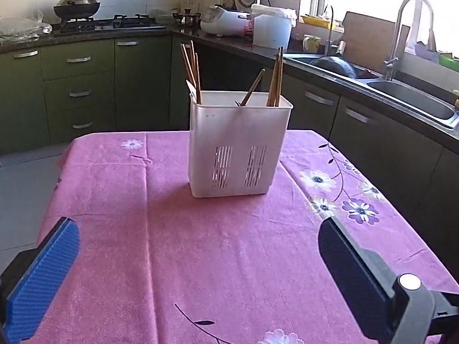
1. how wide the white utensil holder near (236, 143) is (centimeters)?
13.8
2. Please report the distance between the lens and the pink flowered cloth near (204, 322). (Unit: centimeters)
26.3
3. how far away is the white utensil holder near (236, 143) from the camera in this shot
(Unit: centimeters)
41.0
